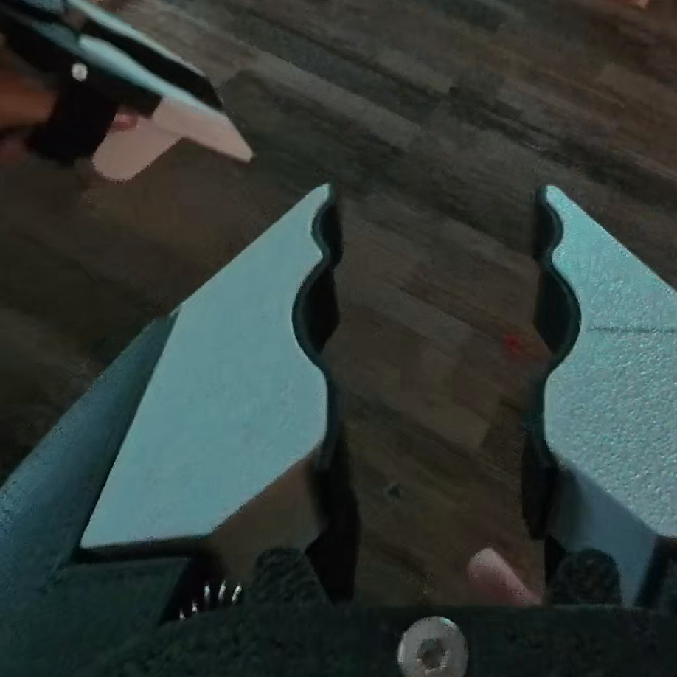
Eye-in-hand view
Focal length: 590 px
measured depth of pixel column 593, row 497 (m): 0.07
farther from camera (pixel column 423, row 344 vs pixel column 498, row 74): pixel column 498, row 74
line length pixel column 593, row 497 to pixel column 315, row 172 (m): 1.45
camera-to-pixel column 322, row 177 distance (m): 1.44
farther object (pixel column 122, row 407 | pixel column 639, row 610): pixel column 122, row 407
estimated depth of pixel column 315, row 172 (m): 1.45
